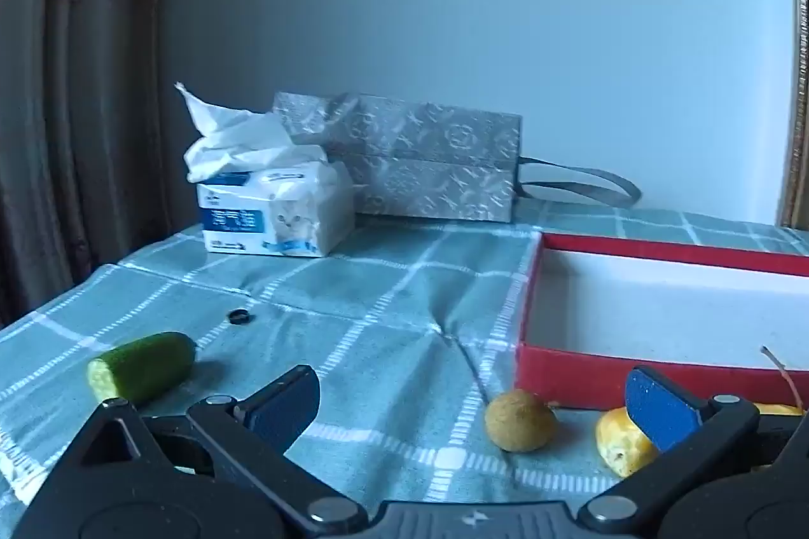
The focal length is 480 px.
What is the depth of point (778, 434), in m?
0.08
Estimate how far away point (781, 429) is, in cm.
8.0
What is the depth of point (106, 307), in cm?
29.6
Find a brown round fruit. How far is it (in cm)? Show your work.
Position in the image: (519, 421)
Endpoints: (496, 445), (541, 400)
Apparent size = √((541 − 496)² + (445 − 400)²) = 64 px
True size ≈ 2.8 cm
Depth = focal length × true size ÷ apparent size = 480 × 2.8 ÷ 64 = 21.0 cm
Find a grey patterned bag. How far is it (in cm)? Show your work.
Position in the image: (413, 157)
Endpoints: (451, 218), (460, 108)
Apparent size = √((460 − 451)² + (218 − 108)²) = 110 px
True size ≈ 11.7 cm
Depth = focal length × true size ÷ apparent size = 480 × 11.7 ÷ 110 = 51.1 cm
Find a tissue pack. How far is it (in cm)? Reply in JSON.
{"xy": [289, 212], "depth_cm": 39.3}
